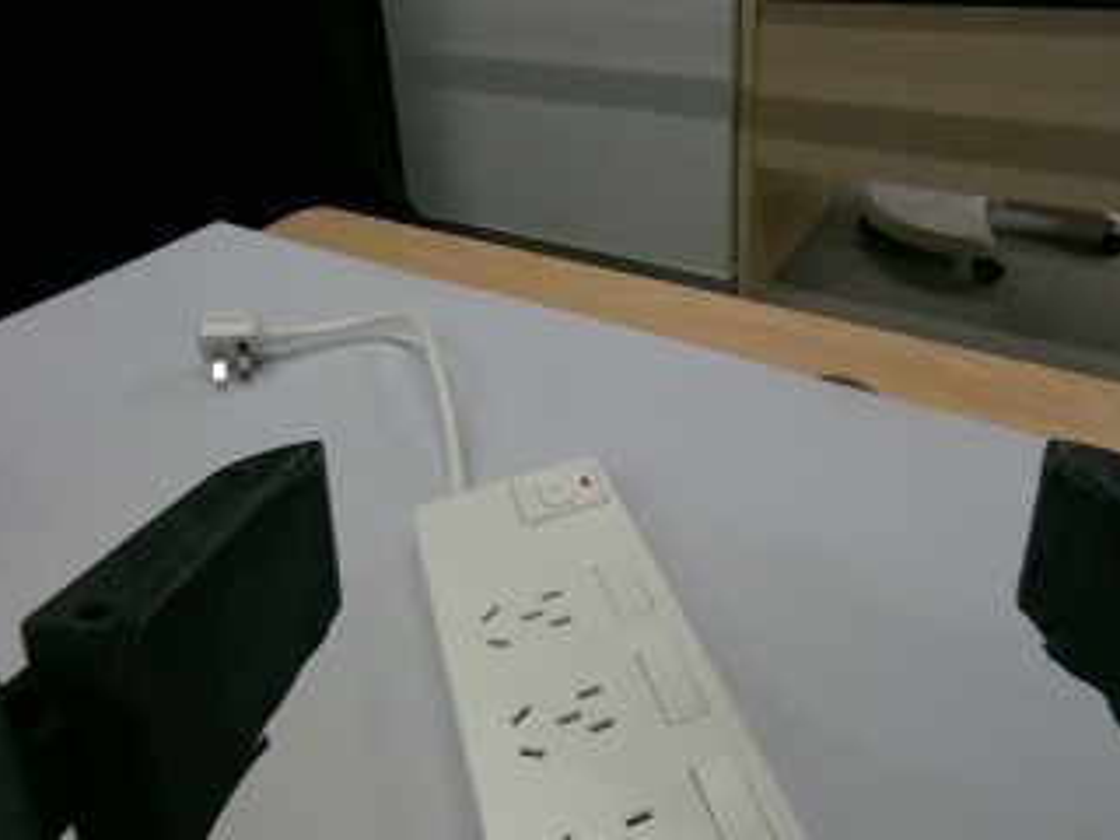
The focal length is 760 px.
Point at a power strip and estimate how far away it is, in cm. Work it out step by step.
Pixel: (610, 743)
Edge pixels: (457, 708), (698, 647)
Span in pixels = √((698 − 457)² + (708 − 647)²) = 249 px
Real span ≈ 8.2 cm
Depth = focal length × real span ÷ span in pixels = 760 × 8.2 ÷ 249 = 25.0 cm
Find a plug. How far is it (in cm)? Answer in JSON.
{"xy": [232, 337], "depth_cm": 44.2}
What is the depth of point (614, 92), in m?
1.49
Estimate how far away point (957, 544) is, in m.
0.32
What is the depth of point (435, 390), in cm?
43.4
